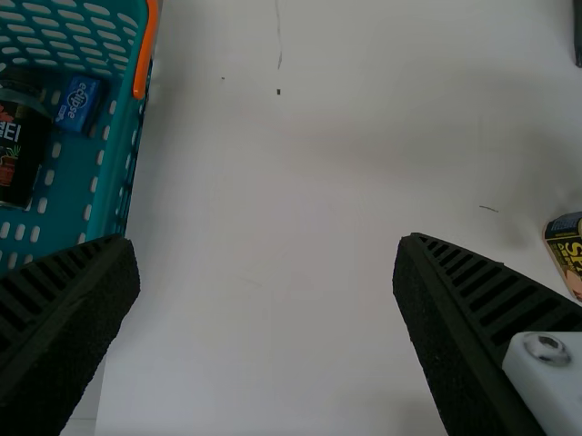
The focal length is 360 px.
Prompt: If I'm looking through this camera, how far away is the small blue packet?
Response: Around 44.1 cm.

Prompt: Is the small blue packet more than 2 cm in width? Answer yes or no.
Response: Yes

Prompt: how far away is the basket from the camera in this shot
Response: Its depth is about 40.0 cm.

